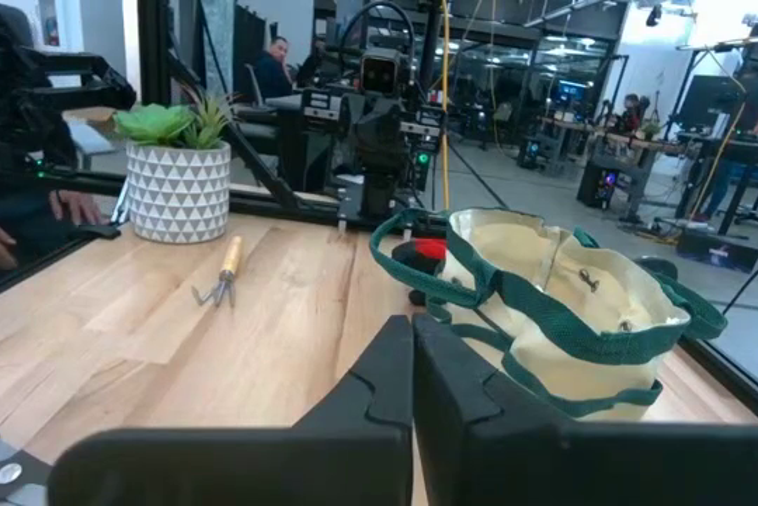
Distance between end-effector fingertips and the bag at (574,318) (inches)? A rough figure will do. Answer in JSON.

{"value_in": 6}

